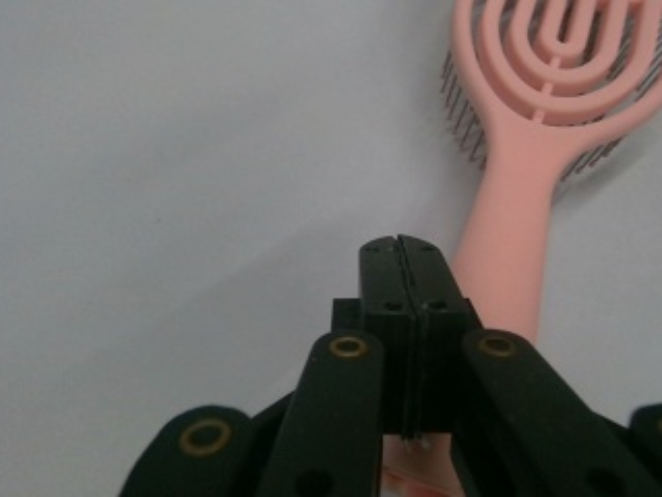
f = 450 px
**depth of pixel (296, 61)
A: 11.0 cm
B: 4.5 cm
C: 17.3 cm
D: 7.0 cm**
C: 17.3 cm

**depth of pixel (648, 282)
A: 7.0 cm
B: 56.0 cm
C: 14.0 cm
D: 28.0 cm**
C: 14.0 cm

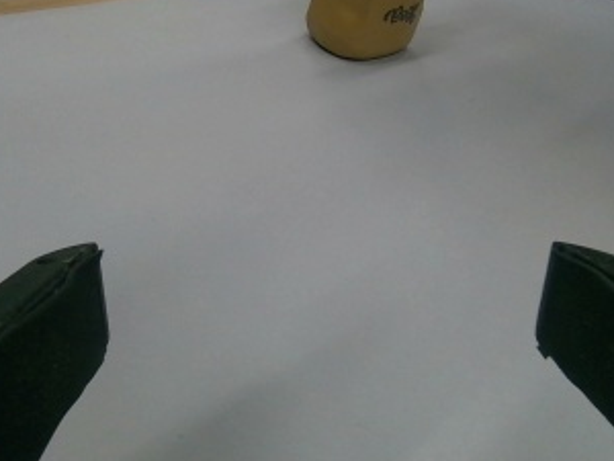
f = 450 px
**depth of pixel (463, 166)
A: 11.6 cm
B: 25.2 cm
C: 5.3 cm**
B: 25.2 cm

**depth of pixel (492, 332)
A: 10.6 cm
B: 17.6 cm**
B: 17.6 cm

